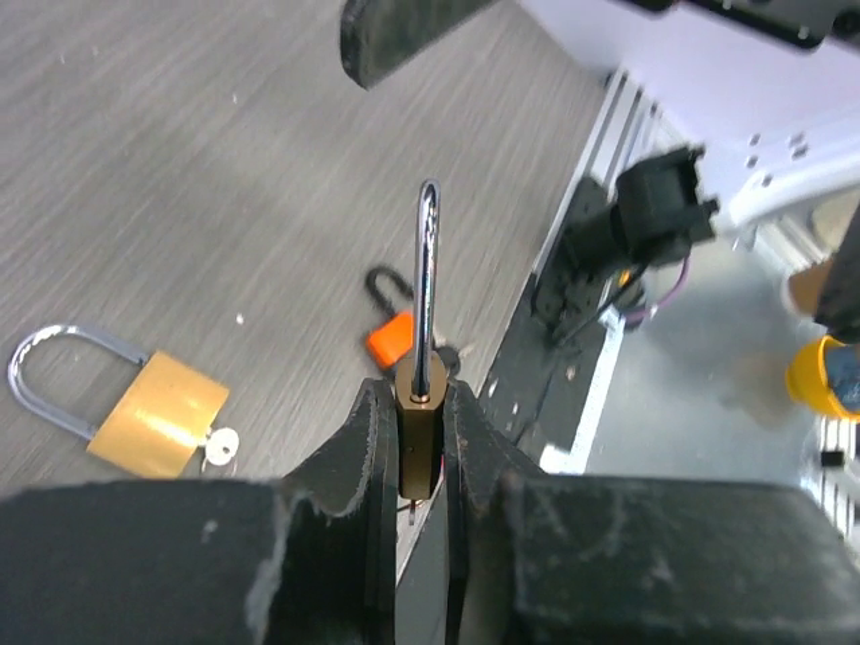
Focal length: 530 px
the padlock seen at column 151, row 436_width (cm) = 6
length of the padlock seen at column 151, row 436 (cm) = 11
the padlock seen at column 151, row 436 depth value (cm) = 30
